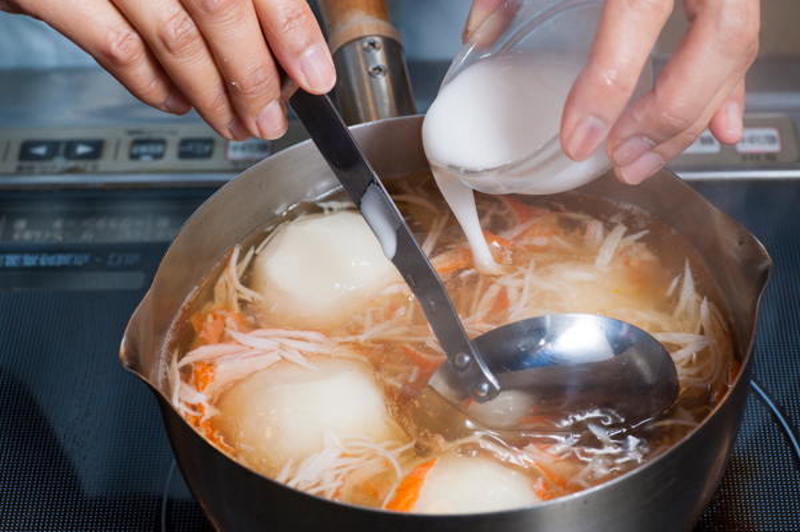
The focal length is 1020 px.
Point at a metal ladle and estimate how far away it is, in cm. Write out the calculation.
Pixel: (512, 350)
Edge pixels: (283, 91), (638, 422)
Apparent size = √((638 − 283)² + (422 − 91)²) = 485 px
Actual size ≈ 14.7 cm
Distance = focal length × actual size / apparent size = 1020 × 14.7 / 485 = 30.9 cm
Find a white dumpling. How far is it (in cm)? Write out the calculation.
Pixel: (302, 411)
Edge pixels: (214, 423), (383, 399)
Apparent size = √((383 − 214)² + (423 − 399)²) = 171 px
Actual size ≈ 5.3 cm
Distance = focal length × actual size / apparent size = 1020 × 5.3 / 171 = 31.6 cm
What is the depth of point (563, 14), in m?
0.340
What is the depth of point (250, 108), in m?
0.310
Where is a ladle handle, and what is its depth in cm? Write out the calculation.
Pixel: (394, 238)
Edge pixels: (295, 86), (492, 398)
Apparent size = √((492 − 295)² + (398 − 86)²) = 369 px
Actual size ≈ 11.1 cm
Distance = focal length × actual size / apparent size = 1020 × 11.1 / 369 = 30.7 cm
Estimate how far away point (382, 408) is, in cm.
31.5
